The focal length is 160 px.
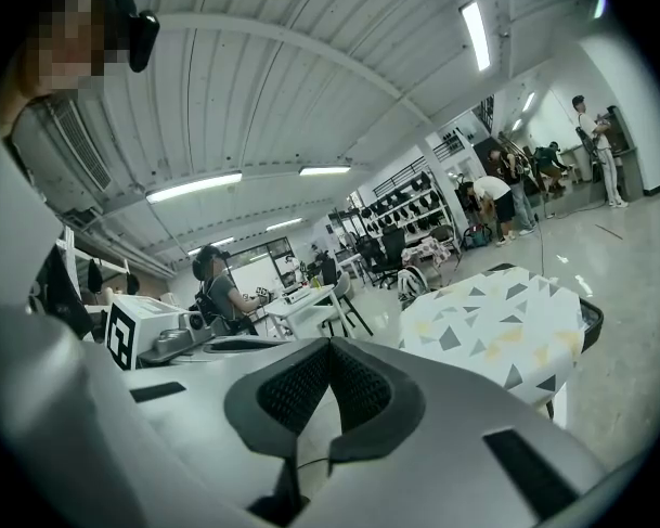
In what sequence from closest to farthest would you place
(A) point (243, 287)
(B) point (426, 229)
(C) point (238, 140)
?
(C) point (238, 140), (B) point (426, 229), (A) point (243, 287)

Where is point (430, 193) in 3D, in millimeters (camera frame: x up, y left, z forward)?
(1440, -2087, 2895)

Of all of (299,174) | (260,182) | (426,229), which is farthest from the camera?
(426,229)

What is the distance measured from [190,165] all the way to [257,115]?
44.52 inches

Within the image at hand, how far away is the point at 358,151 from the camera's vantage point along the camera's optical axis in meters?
3.233

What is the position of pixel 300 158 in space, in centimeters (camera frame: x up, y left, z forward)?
(199.1, 55.7, 273.8)

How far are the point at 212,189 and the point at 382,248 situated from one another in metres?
3.572

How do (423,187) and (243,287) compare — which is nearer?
(423,187)

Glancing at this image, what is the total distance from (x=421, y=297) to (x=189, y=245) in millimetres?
4999

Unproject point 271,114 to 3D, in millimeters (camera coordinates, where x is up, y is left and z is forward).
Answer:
(1825, 721, 1496)

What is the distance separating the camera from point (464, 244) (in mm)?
2912

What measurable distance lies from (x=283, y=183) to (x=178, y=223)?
246.2 centimetres

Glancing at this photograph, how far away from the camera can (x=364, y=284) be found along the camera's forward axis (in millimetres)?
4151

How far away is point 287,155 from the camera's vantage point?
2.482 meters

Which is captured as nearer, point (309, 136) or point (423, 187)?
point (309, 136)

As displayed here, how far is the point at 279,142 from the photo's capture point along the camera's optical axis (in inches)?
81.65

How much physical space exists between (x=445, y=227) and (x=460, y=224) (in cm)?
64.4

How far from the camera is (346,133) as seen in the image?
2467 mm

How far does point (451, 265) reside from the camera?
8.651 feet

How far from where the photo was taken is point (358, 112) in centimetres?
197.1

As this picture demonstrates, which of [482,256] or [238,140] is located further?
[482,256]

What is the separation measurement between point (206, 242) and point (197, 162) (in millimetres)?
2889

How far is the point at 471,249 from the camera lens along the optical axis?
2.721m
